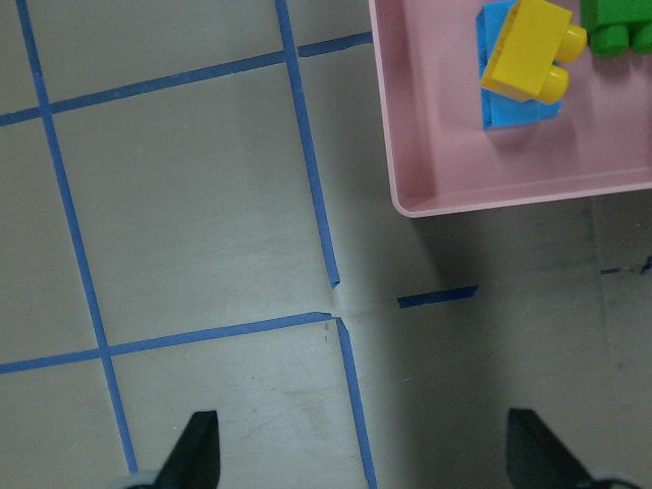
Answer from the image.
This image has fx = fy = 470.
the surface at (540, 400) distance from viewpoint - 17.5 inches
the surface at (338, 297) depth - 17.7 inches
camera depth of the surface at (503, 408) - 17.6 inches
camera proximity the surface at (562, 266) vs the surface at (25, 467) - the surface at (562, 266)
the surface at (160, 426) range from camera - 18.9 inches
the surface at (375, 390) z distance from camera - 18.0 inches
